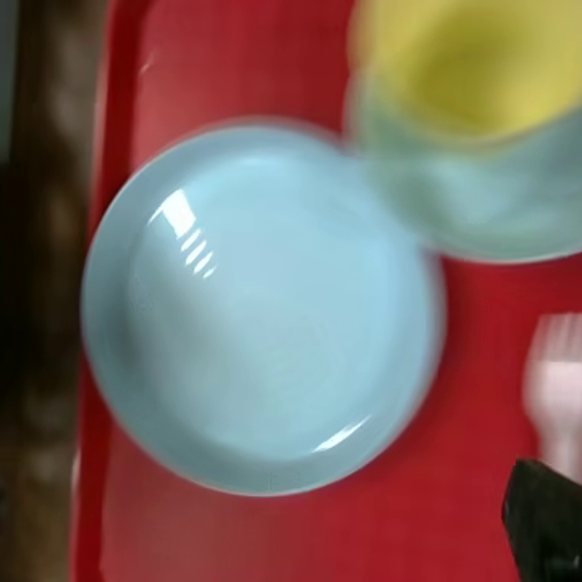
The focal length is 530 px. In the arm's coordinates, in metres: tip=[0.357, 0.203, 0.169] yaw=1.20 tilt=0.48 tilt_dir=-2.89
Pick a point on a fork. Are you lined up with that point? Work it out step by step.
Fork: at (571, 348)
Going straight down, the gripper lands at: (355, 343)
Error right in the image ≈ 0.095 m
Error up in the image ≈ 0.003 m
Image right, in the arm's axes = (cos(yaw), sin(yaw)) = (cos(1.20), sin(1.20)) = (0.362, 0.932)
Image up, in the arm's axes = (-sin(yaw), cos(yaw)) = (-0.932, 0.362)
Move = error right × image right + error up × image up = 0.095 × (0.362, 0.932) + 0.003 × (-0.932, 0.362) = (0.032, 0.090) m
Target = tip + move = (0.357, 0.203) + (0.032, 0.090) = (0.389, 0.293) m
Length of the move = √(0.032² + 0.090²) = 0.096 m
Lined up (within 0.02 m)? 0.096 ≥ 0.02, so no
